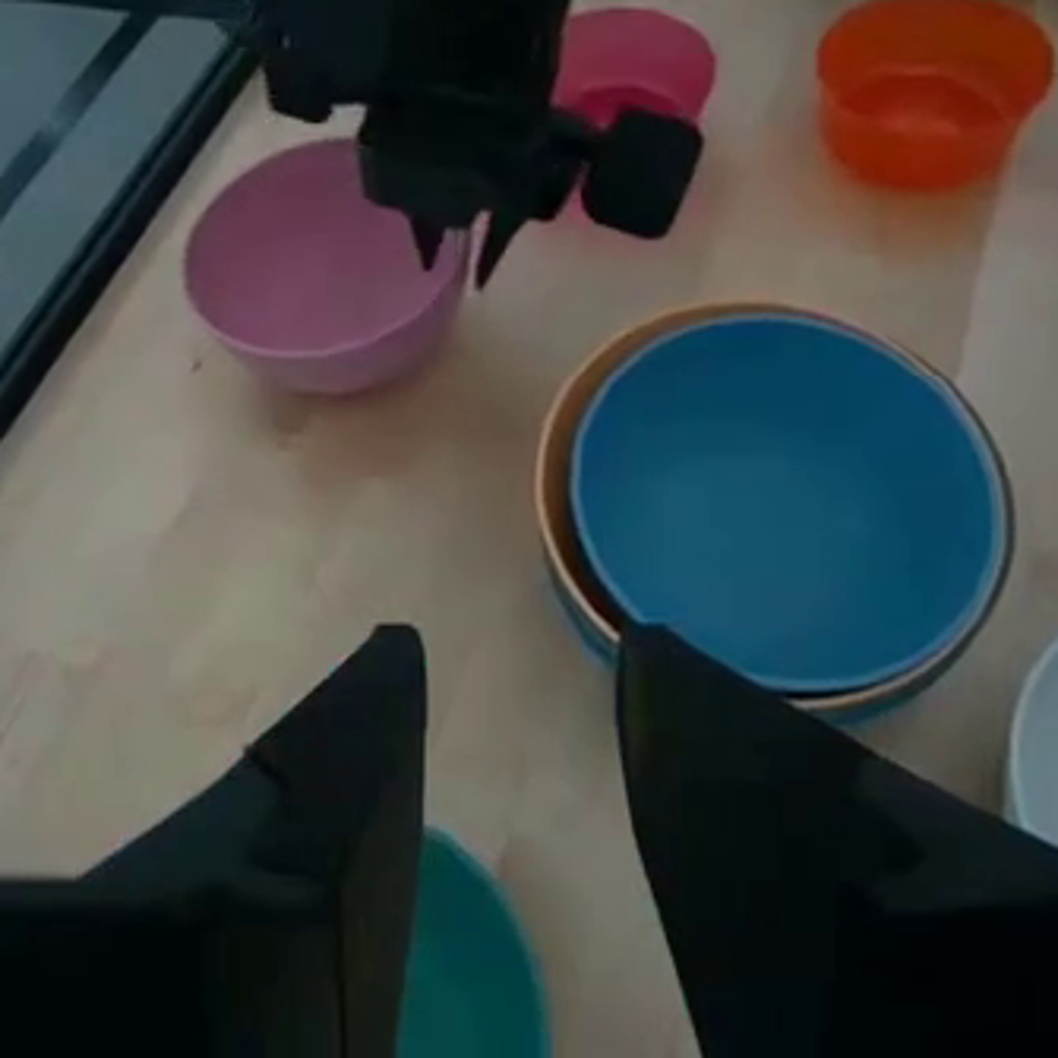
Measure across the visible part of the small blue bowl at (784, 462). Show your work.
Physical size ≈ 15.2 cm
Edge pixels: (595, 399), (994, 598)
Size in the image = √((994 - 595)² + (598 - 399)²) = 446 px
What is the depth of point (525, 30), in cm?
37.5
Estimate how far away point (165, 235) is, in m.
0.64
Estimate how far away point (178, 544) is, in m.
0.52
